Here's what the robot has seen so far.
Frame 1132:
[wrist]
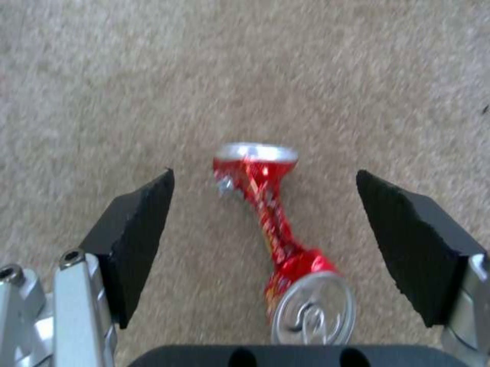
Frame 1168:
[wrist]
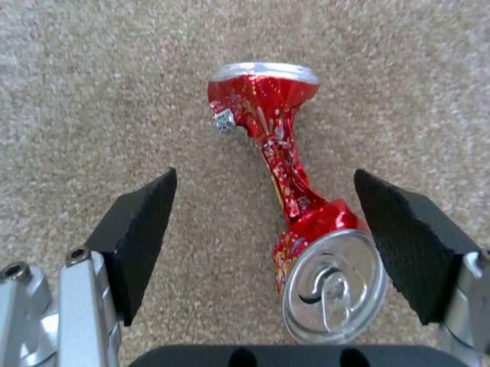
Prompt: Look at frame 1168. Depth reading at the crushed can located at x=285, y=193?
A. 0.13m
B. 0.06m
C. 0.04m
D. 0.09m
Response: A

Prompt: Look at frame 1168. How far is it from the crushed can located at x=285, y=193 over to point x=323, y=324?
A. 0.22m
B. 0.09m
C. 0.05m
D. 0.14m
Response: C

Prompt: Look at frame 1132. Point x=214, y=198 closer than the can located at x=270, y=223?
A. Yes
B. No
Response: B

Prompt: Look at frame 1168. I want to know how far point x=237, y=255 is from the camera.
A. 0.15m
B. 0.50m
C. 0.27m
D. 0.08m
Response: A

